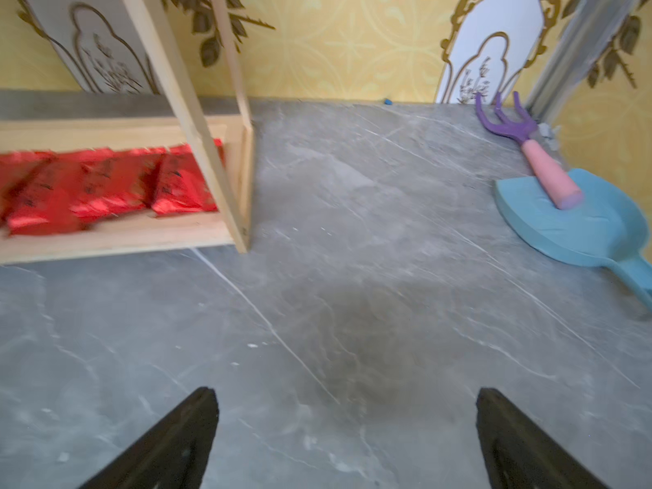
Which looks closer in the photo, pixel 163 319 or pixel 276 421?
pixel 276 421

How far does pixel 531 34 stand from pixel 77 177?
0.595 m

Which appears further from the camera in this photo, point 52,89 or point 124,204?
point 52,89

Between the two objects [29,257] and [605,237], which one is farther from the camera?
[605,237]

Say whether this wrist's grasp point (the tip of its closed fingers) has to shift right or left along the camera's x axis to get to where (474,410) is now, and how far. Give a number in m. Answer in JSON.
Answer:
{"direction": "right", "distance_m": 0.039}

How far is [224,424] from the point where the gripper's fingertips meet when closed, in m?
0.149

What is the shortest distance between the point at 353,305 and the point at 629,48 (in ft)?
1.577

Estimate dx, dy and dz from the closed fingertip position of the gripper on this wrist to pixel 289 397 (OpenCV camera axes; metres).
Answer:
(-0.034, 0.057, 0.115)

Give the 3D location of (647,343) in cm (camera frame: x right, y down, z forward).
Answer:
(29.5, 8.4, 23.3)

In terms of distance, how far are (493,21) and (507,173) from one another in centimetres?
20.9

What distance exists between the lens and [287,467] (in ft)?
0.614

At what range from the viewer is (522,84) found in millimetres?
438

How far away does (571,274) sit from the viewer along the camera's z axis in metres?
0.270

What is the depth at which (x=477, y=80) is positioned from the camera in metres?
0.437

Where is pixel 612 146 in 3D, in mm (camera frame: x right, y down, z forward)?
(393, -125, 353)

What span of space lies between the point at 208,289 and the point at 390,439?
190 millimetres

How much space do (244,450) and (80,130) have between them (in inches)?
14.68

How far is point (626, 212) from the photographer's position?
0.283 metres

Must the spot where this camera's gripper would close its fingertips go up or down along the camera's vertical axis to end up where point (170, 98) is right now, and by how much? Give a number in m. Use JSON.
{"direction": "up", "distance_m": 0.125}

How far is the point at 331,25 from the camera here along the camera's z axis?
38.6 cm

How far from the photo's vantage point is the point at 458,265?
274 millimetres

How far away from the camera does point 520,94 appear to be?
44.8 centimetres

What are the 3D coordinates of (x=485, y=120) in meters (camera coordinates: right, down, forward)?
(0.247, -0.178, 0.411)

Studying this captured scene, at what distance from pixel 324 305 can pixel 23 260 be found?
0.256 meters

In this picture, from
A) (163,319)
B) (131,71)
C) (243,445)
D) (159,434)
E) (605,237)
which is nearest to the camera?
(159,434)

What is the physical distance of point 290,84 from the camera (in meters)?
0.444

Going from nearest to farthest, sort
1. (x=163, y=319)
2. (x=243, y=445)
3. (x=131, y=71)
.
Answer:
1. (x=243, y=445)
2. (x=163, y=319)
3. (x=131, y=71)
